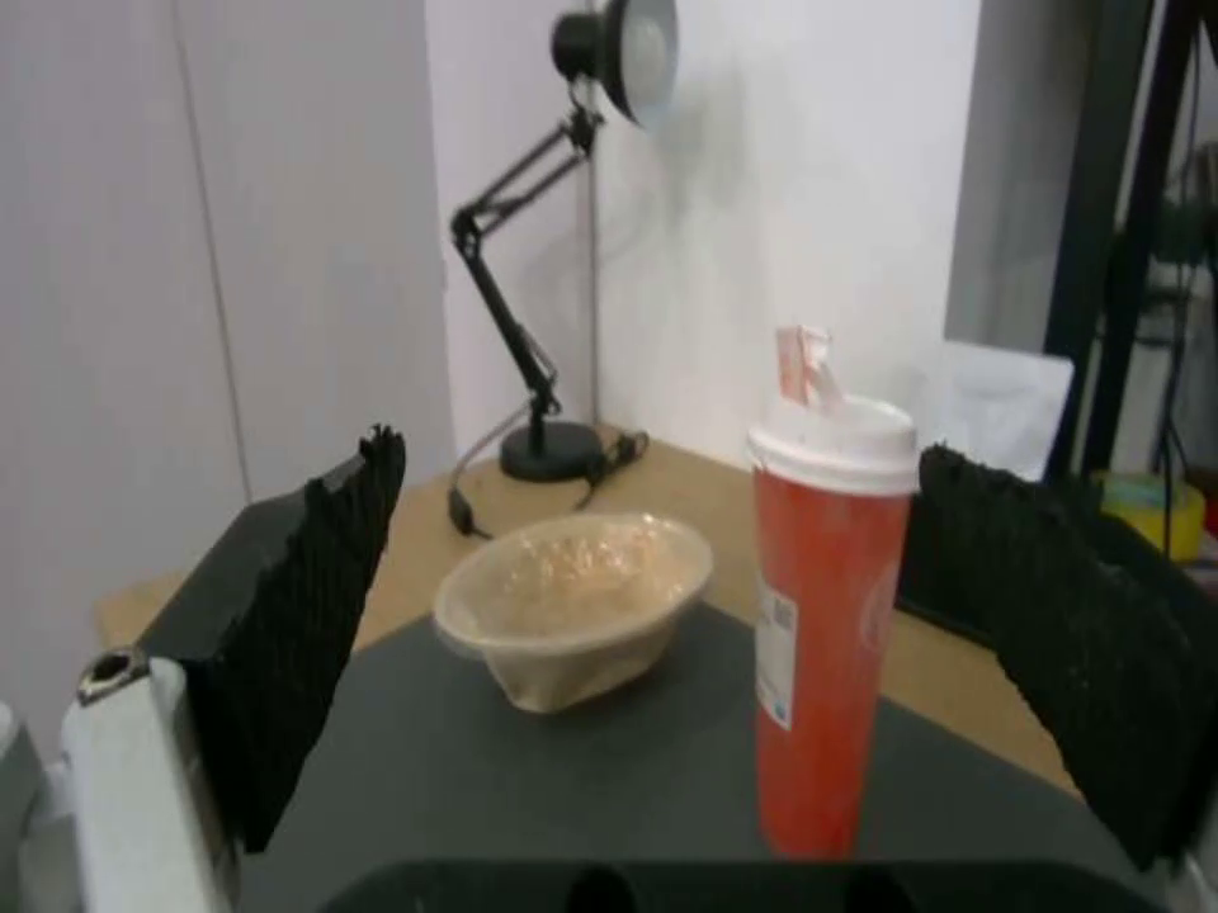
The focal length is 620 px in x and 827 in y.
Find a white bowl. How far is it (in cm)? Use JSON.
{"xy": [569, 606], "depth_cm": 48.6}
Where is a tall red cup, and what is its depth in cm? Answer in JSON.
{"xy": [835, 471], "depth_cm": 26.8}
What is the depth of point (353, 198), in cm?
109.5
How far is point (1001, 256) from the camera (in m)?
0.737
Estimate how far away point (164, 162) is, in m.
0.895
